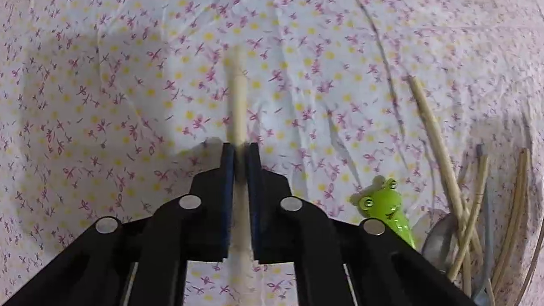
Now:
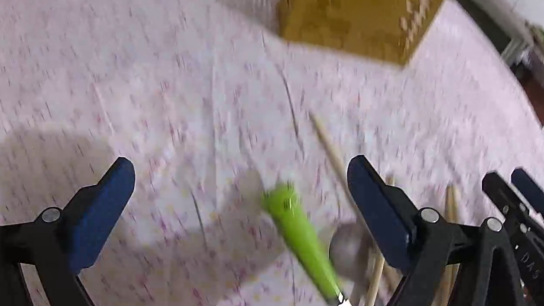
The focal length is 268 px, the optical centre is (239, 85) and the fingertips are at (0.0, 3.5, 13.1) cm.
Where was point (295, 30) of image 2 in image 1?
out of view
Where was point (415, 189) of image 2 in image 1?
[496, 159]
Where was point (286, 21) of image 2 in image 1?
out of view
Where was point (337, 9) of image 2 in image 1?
out of view
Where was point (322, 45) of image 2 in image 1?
out of view
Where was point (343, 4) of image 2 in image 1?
out of view
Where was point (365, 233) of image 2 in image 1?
[452, 223]
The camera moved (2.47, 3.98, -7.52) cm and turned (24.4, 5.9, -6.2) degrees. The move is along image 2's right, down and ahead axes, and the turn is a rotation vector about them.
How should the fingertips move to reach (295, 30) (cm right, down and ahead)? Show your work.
Match in image 1: out of view, so can't triangulate
Depth by eye ≈ 25.1 cm
Right of the camera ≈ 5.4 cm
Down from the camera ≈ -5.3 cm
From the fingertips = (right, down, depth) − fingertips = (5.4, -5.3, 25.1) − (0.0, 3.5, 13.1) = (5.4, -8.8, 12.0) cm
If I closed now, would that point be between the fingertips? no
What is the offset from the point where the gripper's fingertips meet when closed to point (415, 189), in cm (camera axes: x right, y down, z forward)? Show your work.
Match in image 1: (496, 159)
Lens distortion: too large to triangulate
Depth by eye ≈ 17.5 cm
Right of the camera ≈ 14.6 cm
Down from the camera ≈ 8.6 cm
From the fingertips = (right, down, depth) − fingertips = (14.6, 8.6, 17.5) − (0.0, 3.5, 13.1) = (14.6, 5.1, 4.4) cm
If I closed now, would that point be between the fingertips? no
